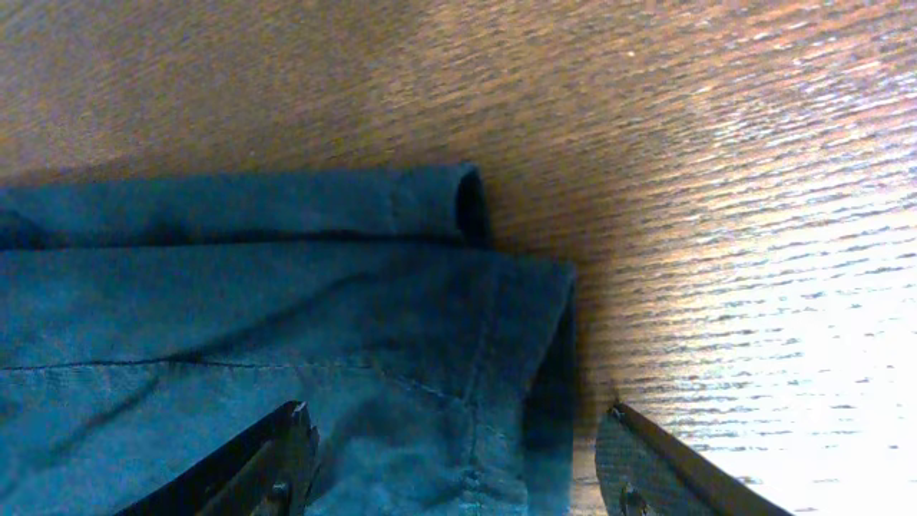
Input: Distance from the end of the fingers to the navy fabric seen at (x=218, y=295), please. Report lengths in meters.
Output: My estimate: 0.069 metres.
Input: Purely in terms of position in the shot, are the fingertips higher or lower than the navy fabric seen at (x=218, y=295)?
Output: The fingertips are lower in the shot.
